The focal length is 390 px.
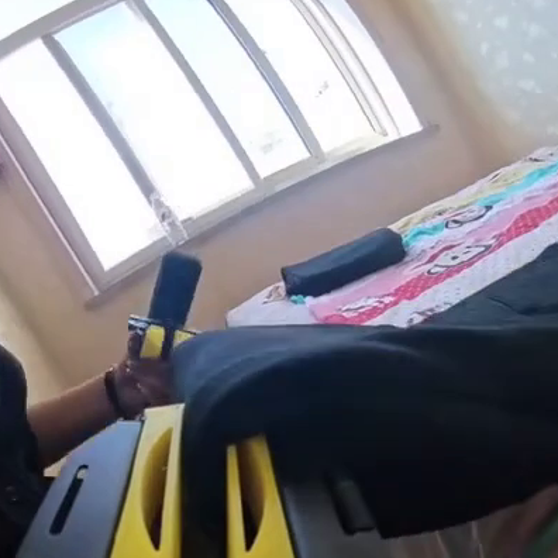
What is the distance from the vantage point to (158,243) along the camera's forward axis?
214.6cm

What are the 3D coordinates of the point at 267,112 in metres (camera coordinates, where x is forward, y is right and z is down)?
(2.491, -0.040, -1.058)

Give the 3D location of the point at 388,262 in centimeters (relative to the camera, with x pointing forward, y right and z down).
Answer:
(123.8, 33.5, -6.1)

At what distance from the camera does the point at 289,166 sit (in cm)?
251.3

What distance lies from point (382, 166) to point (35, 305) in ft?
6.900

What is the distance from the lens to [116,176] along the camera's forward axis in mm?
2179

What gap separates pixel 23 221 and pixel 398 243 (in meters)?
1.789

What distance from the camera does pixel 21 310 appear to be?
181.8 cm

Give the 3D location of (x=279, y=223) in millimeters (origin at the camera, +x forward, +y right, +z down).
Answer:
(2227, 8, -306)

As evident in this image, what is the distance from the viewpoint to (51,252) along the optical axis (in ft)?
6.191

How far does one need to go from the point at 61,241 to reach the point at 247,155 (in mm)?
1176

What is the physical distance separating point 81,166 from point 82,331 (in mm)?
969

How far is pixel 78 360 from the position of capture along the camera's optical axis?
75.19 inches

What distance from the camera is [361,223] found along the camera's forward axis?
2335mm

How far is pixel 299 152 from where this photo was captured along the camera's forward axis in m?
2.549

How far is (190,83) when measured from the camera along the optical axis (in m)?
2.332

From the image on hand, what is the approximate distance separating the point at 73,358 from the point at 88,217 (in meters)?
0.812

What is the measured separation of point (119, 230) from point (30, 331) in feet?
2.477
